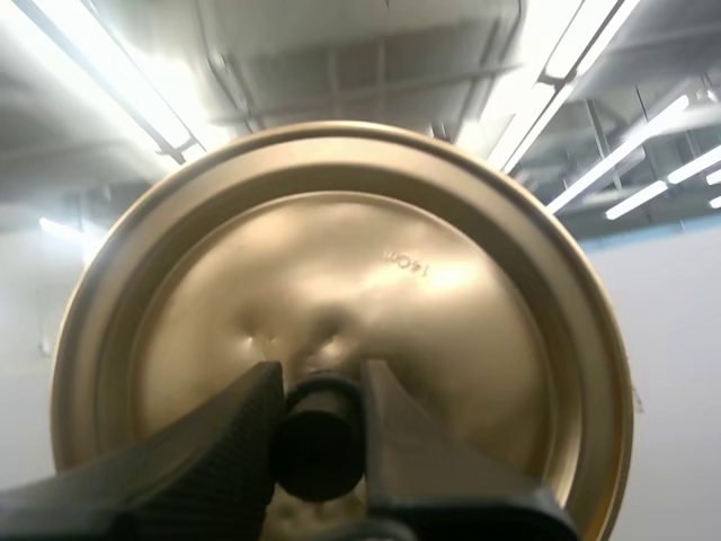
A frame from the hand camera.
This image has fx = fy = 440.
What's the length of the vector from the surface at x=261, y=87 to the surface at x=35, y=328? Answer: ~9.4 ft
how far away is the surface at x=255, y=35 from the camera in this shot Answer: ~6.0 ft
Which has the larger depth value, the surface at x=688, y=218 or the surface at x=701, y=242? Answer: the surface at x=688, y=218
Which is further off, the surface at x=35, y=328 or the surface at x=261, y=87? Answer: the surface at x=35, y=328
Is the surface at x=504, y=34 more than 3 ft from where the picture was taken? Answer: yes
